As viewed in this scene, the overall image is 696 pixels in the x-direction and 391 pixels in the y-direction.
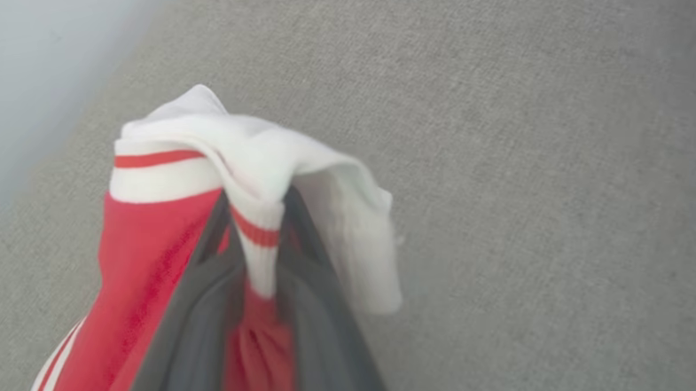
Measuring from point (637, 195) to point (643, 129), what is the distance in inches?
1.50

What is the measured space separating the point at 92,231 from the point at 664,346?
31.1cm

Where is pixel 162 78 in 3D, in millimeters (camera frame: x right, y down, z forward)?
(-136, -86, 296)

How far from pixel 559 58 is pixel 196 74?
0.228m

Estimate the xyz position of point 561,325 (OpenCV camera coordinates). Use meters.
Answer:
(0.097, 0.060, 0.220)

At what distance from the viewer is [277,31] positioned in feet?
0.959

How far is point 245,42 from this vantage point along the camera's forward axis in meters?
0.293

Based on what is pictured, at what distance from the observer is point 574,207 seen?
0.237 m

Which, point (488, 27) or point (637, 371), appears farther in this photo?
point (488, 27)

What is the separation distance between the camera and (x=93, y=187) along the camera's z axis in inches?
10.64

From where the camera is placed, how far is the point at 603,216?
235 mm

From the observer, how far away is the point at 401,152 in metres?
0.251

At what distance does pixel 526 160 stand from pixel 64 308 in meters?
0.278

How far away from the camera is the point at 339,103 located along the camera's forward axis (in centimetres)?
26.5

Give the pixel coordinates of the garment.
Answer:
[136, 277]

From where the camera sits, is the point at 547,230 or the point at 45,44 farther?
the point at 45,44

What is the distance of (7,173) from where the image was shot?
16.55 inches
